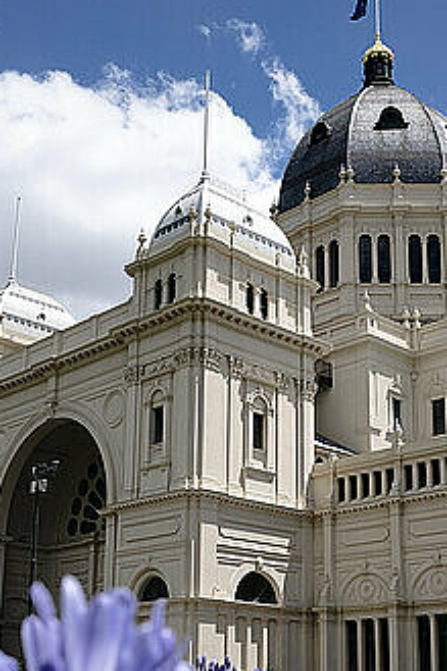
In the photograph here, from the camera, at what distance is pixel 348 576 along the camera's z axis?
111ft

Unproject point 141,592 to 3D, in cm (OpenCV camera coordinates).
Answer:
(-285, 895, 3332)

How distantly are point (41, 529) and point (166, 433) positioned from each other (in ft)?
41.4

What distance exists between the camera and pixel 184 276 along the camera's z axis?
116ft

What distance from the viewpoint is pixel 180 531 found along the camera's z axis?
32041mm

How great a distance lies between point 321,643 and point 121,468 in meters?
9.68

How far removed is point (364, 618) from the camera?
32.9 m

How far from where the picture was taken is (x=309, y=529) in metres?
35.4

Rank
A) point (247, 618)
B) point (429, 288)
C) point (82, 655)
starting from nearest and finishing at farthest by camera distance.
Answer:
1. point (82, 655)
2. point (247, 618)
3. point (429, 288)

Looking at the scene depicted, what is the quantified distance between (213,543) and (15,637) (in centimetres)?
1298

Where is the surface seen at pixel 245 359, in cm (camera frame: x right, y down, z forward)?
(82, 91, 3567)

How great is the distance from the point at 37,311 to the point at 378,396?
1847cm

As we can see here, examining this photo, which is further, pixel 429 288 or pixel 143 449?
pixel 429 288

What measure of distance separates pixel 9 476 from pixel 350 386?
15.3 metres

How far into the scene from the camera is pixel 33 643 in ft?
4.67

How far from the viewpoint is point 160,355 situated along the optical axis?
117 feet

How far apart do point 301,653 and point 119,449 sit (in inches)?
395

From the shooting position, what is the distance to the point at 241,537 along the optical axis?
33.0 metres

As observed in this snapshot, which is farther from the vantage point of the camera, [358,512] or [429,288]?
[429,288]

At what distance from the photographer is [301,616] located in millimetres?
33853

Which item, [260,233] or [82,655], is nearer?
[82,655]

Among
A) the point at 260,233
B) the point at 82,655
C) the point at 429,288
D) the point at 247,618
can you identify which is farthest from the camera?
the point at 429,288

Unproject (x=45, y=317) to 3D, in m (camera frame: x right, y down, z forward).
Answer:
(-9.03, -0.91, 49.88)
